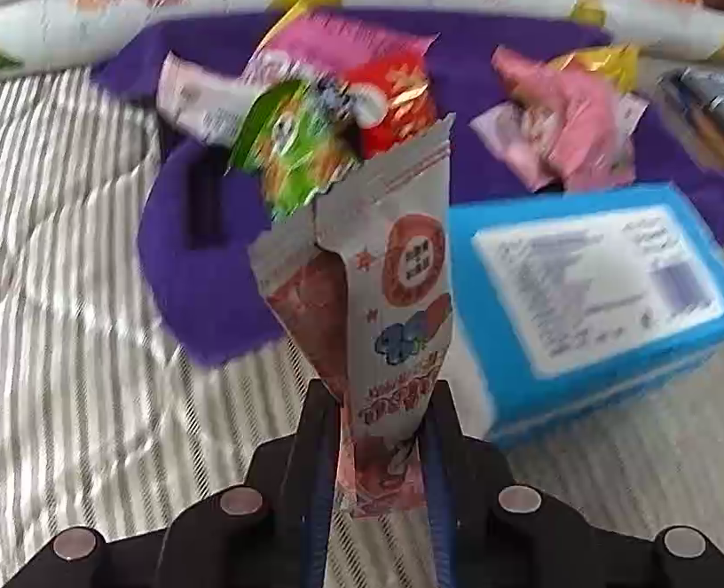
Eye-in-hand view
Which is nearest the camera out of the spot at pixel [625, 81] and the spot at pixel [658, 105]? The spot at pixel [625, 81].
Estimate the camera's range to the spot at pixel [664, 339]. Round it. 8in.
whether the spot at pixel [90, 554] is farther from the viewer than the spot at pixel [169, 195]
Answer yes or no. No.
Please give distance of the spot at pixel [658, 105] from the spot at pixel [90, 554]. Round it. 20in.
